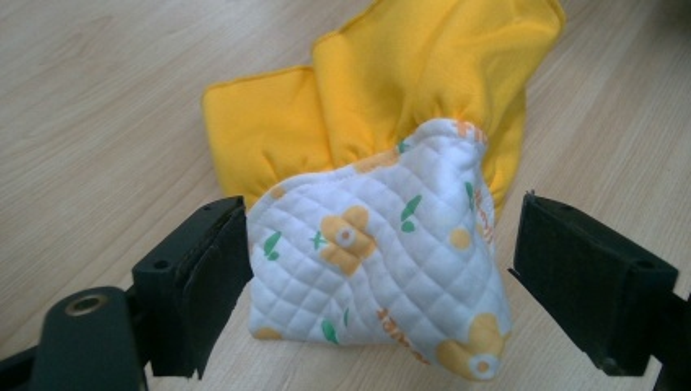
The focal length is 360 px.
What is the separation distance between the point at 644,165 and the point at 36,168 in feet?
1.206

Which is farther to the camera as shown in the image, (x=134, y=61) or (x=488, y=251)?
(x=134, y=61)

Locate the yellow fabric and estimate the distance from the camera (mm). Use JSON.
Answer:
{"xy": [408, 74], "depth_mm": 146}

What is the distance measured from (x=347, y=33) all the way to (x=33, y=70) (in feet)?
0.755

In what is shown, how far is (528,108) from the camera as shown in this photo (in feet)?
0.751

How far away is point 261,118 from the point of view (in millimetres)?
183

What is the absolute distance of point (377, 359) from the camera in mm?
170

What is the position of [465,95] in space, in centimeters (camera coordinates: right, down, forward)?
(4.3, -3.7, 12.8)

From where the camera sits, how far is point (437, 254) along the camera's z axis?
118 millimetres

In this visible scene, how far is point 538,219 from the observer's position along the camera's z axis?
0.088 m

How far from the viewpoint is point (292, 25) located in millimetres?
261

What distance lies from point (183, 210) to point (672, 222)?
27.5 cm

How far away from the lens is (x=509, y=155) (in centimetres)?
17.6

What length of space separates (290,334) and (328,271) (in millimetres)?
37

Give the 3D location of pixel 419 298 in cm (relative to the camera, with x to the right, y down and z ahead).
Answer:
(2.5, 3.5, 11.9)

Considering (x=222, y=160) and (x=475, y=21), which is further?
(x=222, y=160)

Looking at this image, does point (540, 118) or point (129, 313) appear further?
point (540, 118)

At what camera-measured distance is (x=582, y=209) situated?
0.653ft
